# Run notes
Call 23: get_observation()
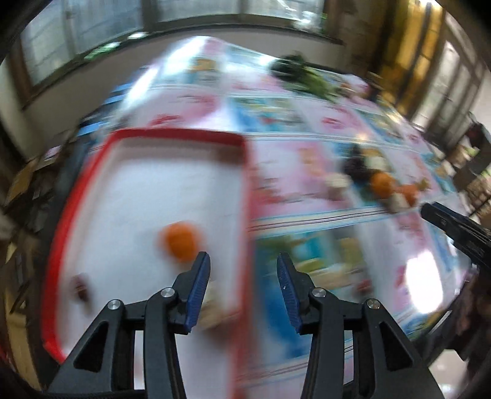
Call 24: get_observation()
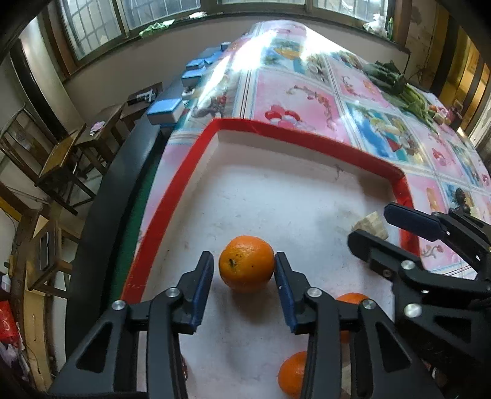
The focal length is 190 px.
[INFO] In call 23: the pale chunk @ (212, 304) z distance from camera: 11.9 centimetres
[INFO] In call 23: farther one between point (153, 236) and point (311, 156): Point (311, 156)
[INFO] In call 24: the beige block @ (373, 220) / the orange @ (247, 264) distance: 9.9 centimetres
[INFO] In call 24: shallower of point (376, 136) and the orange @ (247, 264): The orange @ (247, 264)
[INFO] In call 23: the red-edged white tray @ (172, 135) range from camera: 22.0 centimetres
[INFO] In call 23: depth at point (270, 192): 21.3 centimetres
